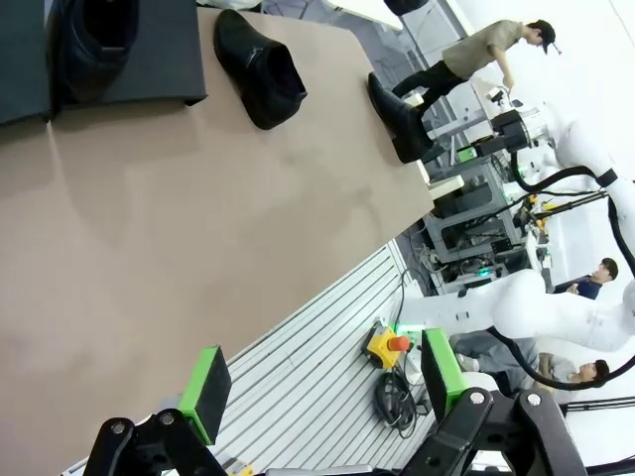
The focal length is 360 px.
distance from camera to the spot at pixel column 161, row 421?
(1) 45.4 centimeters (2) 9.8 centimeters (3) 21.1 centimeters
2
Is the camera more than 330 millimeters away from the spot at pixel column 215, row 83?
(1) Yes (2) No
1
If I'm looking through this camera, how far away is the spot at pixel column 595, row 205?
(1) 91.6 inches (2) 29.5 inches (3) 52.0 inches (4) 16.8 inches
1
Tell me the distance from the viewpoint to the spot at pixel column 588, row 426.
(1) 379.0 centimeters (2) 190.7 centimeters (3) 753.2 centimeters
2
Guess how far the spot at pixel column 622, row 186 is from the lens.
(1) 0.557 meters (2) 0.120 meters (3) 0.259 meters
1
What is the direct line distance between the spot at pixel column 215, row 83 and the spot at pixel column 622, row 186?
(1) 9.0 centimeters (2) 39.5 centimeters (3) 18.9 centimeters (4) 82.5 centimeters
4
